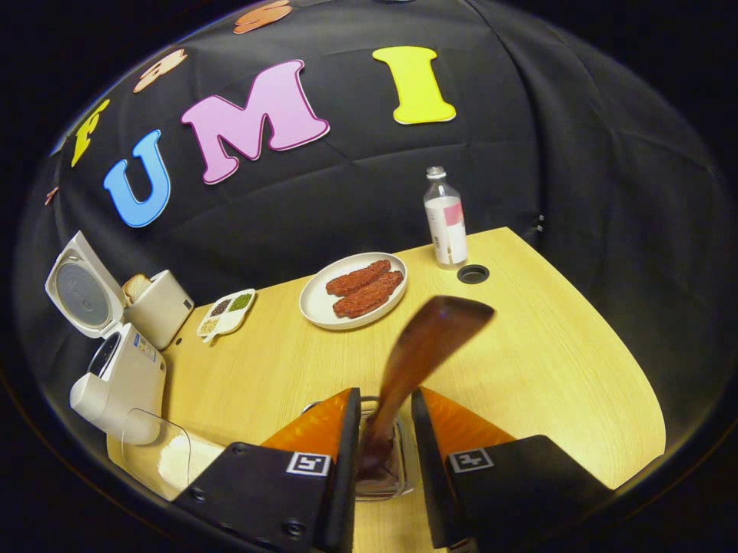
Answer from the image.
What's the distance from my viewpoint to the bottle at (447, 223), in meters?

About 0.369 m.

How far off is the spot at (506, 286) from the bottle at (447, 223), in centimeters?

About 14.6 cm.

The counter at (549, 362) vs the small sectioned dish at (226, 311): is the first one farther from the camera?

Nope.

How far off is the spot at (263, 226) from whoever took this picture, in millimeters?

About 618 mm.

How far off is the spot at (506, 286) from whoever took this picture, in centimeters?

About 33.8 cm.

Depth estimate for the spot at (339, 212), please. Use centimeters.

About 60.8 cm.

